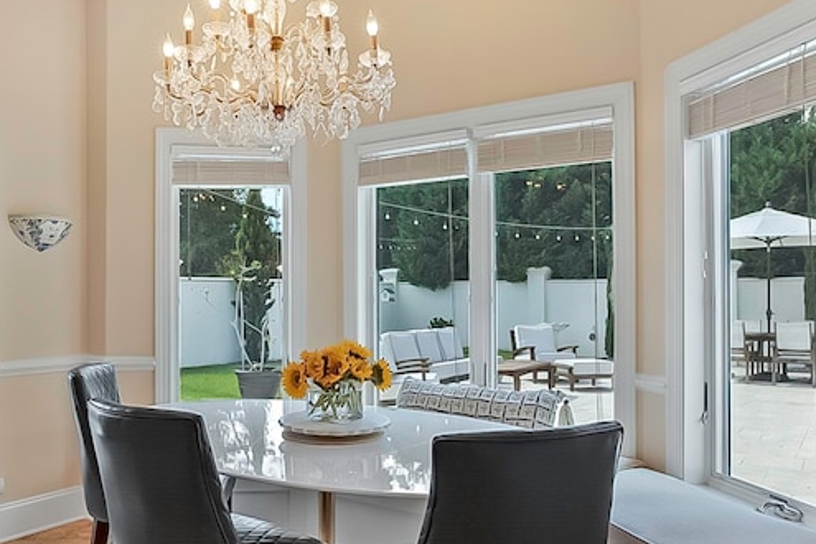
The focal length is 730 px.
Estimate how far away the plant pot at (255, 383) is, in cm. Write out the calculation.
Opposite edges: (237, 383), (280, 383)
True span ≈ 24.8 cm
Apparent span = 280 - 237 = 43 px
Depth = focal length · true span / apparent span = 730 · 24.8 / 43 = 421.0 cm
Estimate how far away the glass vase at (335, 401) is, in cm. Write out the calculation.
Opposite edges: (306, 401), (362, 401)
True span ≈ 19.6 cm
Apparent span = 362 - 306 = 56 px
Depth = focal length · true span / apparent span = 730 · 19.6 / 56 = 255.5 cm
